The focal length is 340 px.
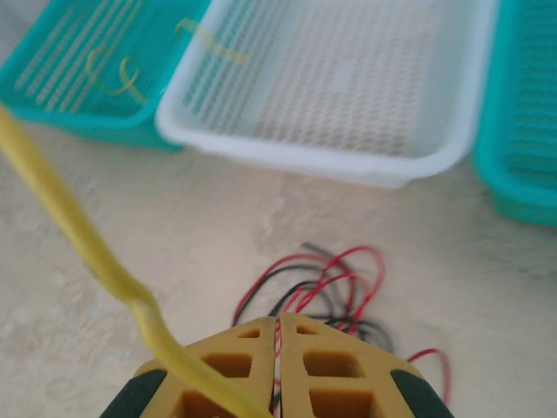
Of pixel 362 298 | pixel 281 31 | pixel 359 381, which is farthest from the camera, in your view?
pixel 281 31

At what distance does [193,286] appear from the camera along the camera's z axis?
0.353 meters

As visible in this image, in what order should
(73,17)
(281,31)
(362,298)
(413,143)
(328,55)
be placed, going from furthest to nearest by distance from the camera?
(73,17)
(281,31)
(328,55)
(413,143)
(362,298)

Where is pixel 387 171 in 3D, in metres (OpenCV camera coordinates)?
(0.076, -0.025, 0.235)

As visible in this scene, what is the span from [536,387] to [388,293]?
119 mm

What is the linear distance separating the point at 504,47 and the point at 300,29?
10.84 inches

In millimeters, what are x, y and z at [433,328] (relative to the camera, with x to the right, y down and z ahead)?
(130, 100, 281)

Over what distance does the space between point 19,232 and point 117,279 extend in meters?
0.513

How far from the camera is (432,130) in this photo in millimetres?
303

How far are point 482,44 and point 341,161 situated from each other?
0.458ft

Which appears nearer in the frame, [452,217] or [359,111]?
[452,217]

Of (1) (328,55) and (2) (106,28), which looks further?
(2) (106,28)

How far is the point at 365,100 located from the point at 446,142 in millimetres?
162

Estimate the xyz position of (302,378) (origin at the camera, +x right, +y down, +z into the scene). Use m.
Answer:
(0.005, 0.031, 0.062)

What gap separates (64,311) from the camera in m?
0.381

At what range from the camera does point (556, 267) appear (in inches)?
10.85

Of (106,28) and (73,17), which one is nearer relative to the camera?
(73,17)

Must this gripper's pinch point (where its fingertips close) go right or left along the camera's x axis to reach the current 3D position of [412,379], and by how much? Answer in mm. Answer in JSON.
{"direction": "right", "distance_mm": 24}

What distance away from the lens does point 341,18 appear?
1.462ft

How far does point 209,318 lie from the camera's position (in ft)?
1.098

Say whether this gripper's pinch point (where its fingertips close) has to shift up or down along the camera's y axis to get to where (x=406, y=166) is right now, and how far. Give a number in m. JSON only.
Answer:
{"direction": "up", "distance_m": 0.061}

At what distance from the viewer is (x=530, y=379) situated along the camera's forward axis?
9.90 inches

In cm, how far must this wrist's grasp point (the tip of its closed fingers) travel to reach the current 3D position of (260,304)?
24.1

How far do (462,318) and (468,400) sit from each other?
5.9cm

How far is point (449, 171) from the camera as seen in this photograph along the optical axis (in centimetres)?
33.1

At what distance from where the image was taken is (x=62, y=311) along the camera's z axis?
38.2 centimetres

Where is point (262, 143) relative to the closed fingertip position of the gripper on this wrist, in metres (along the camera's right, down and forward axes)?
(-0.012, -0.084, 0.177)
